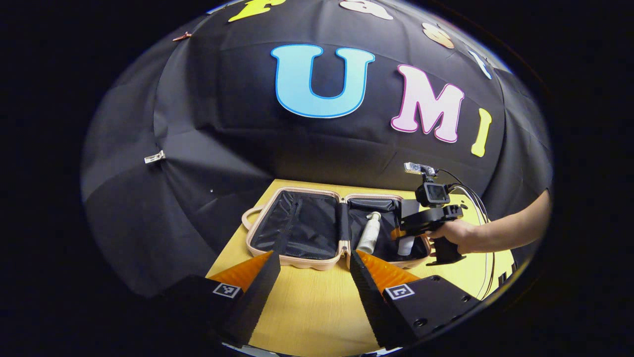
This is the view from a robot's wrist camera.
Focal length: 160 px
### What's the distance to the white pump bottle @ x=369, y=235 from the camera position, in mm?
389 millimeters

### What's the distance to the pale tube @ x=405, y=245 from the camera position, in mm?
284 millimeters

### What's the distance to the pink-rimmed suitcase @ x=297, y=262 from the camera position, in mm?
317 millimeters

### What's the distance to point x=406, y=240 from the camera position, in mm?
283 millimeters

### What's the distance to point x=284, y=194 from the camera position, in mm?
570 millimeters

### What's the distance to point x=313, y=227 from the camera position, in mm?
429 millimeters

